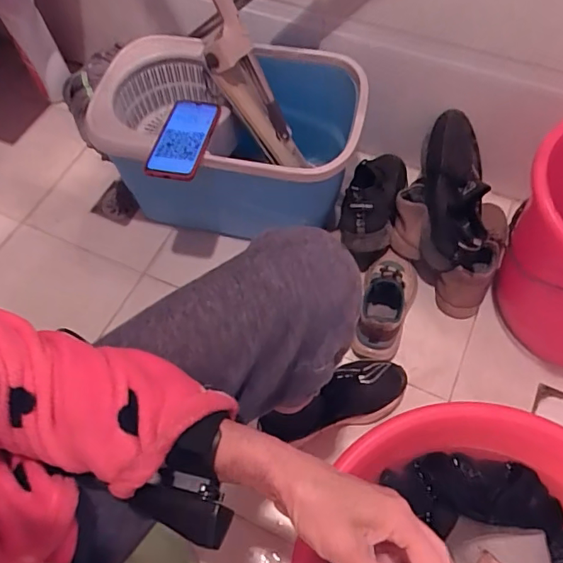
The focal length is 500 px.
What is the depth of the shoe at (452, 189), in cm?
89.1
